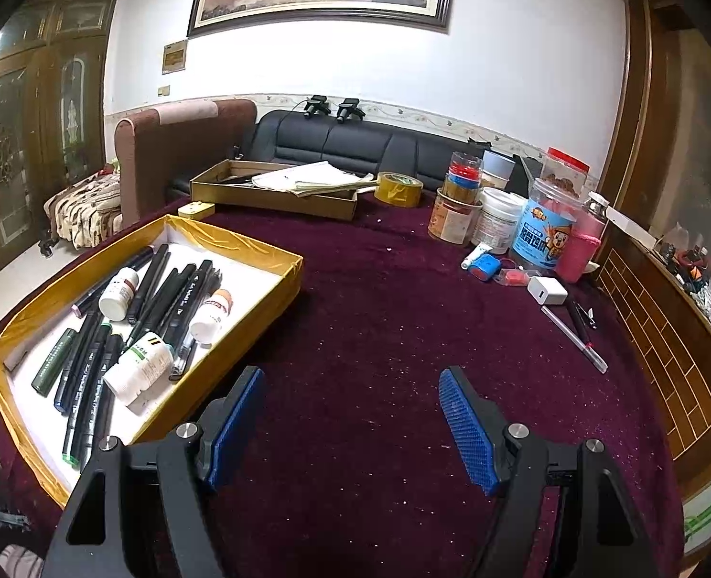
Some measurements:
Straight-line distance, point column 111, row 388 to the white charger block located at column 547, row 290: 0.525 m.
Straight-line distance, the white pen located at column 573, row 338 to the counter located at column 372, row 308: 0.288 m.
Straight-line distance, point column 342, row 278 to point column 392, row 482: 0.236 m.
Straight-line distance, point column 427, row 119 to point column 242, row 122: 1.095 m.
